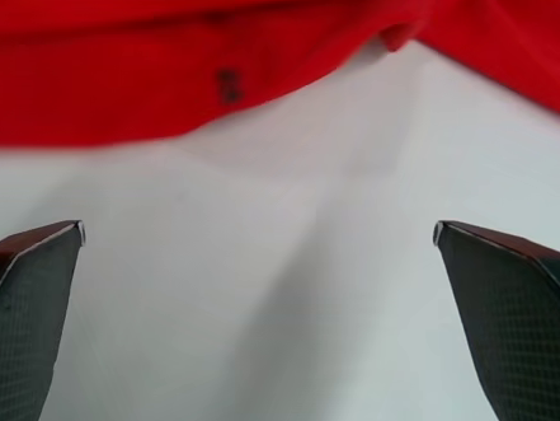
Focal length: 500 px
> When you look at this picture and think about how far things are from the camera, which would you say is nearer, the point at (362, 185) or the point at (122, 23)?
point at (122, 23)
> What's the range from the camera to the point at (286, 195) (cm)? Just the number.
16
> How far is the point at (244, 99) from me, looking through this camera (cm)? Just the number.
14
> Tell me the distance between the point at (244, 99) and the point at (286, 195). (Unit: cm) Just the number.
3
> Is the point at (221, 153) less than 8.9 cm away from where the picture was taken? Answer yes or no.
no
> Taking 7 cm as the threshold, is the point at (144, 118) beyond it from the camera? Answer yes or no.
yes
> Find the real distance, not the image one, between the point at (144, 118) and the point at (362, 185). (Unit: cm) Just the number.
7
